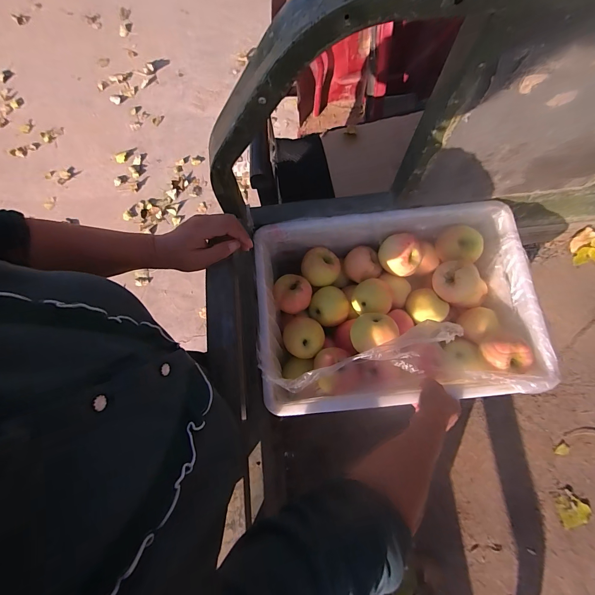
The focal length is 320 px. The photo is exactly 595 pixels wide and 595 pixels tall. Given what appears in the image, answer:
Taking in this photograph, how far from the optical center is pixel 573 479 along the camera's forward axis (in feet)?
2.376

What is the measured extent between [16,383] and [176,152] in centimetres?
175.4

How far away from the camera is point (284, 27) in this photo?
0.278 m

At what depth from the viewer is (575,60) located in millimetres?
323

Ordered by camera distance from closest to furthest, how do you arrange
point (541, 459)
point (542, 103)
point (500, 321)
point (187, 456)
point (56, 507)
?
point (56, 507), point (187, 456), point (542, 103), point (500, 321), point (541, 459)

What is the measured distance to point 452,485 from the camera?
0.730 metres

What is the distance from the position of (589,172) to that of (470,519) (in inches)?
29.15

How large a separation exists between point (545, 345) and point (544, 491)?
1.427 feet

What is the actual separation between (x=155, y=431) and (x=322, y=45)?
1.151ft

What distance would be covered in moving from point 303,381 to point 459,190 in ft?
1.425

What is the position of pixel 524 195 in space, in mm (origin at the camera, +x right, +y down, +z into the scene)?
(432, -194, 599)

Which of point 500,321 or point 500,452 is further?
point 500,452

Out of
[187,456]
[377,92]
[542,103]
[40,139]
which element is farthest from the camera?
[40,139]

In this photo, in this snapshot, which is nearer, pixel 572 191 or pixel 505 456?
pixel 572 191

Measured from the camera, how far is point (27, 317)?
22.6 centimetres

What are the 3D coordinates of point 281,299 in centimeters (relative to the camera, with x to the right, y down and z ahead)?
(-3.2, 0.4, 61.6)

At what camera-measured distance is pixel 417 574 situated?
62.4 centimetres

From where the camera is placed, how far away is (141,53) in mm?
1828

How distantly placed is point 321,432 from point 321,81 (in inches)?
50.47

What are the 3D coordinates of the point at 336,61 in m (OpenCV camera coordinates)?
(0.145, -0.885, 1.180)

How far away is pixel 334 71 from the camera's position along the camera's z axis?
122.1 centimetres

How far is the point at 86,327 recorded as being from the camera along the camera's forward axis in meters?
0.254
